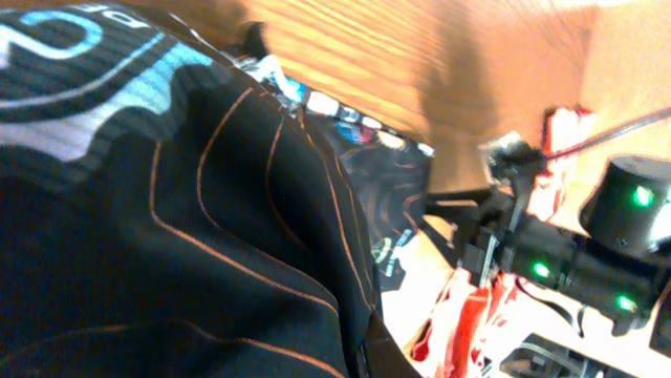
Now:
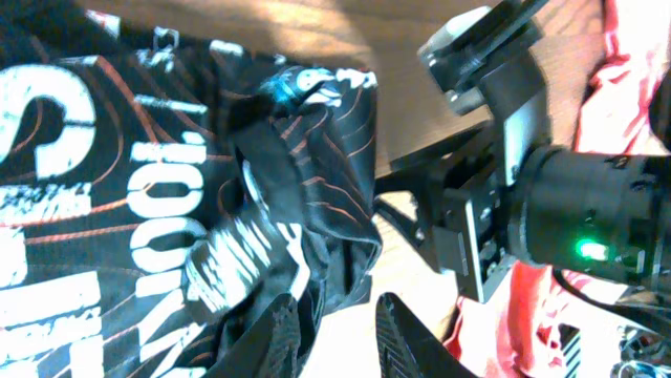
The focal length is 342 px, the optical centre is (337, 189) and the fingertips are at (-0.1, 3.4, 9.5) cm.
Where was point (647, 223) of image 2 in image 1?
[568, 263]
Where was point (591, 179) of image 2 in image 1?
[549, 237]
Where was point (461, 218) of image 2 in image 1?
[485, 243]
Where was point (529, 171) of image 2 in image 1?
[521, 227]
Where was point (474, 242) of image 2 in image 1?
[488, 256]
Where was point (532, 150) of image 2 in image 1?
[523, 216]
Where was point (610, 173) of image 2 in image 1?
[558, 237]
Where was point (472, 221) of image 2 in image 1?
[490, 245]
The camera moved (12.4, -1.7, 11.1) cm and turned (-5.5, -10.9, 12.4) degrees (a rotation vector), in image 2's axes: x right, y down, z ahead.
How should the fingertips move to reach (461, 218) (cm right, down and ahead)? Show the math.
In image 1: (485, 243)
Lens distortion: small
Without the rotation = (485, 243) rotated by (5.5, 10.9, -12.4) degrees = (574, 170)
Disparity in x = 574 - 461 = 113 px
Pixels from centre = 574 - 337 = 237 px
Depth = (focal length · move right - pixels from centre · move ahead) / disparity = (342 · 12.4 - 237 · 11.1) / 113 = (4240.8 - 2630.7) / 113 = 1610.1 / 113 = 14.2 cm
Right of the camera = (x - centre x) · depth / focal length = (461 - 337) · 14.2 / 342 = 5.1 cm
Down from the camera = (y - centre y) · depth / focal length = (218 - 189) · 14.2 / 342 = 1.2 cm
Offset = (right, down, depth) - fingertips = (5.1, 1.2, 14.2) - (-0.1, 3.4, 9.5) = (5.2, -2.2, 4.7) cm
Between the fingers? no
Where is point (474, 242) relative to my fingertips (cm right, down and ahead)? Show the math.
In image 1: (488, 256)
Lens distortion: small
Without the rotation = (488, 256) rotated by (5.5, 10.9, -12.4) degrees = (580, 183)
Disparity in x = 580 - 474 = 106 px
Pixels from centre = 580 - 337 = 243 px
Depth = (focal length · move right - pixels from centre · move ahead) / disparity = (342 · 12.4 - 243 · 11.1) / 106 = (4240.8 - 2697.3) / 106 = 1543.5 / 106 = 14.6 cm
Right of the camera = (x - centre x) · depth / focal length = (474 - 337) · 14.6 / 342 = 5.8 cm
Down from the camera = (y - centre y) · depth / focal length = (242 - 189) · 14.6 / 342 = 2.3 cm
Offset = (right, down, depth) - fingertips = (5.8, 2.3, 14.6) - (-0.1, 3.4, 9.5) = (5.9, -1.1, 5.1) cm
Between the fingers? no
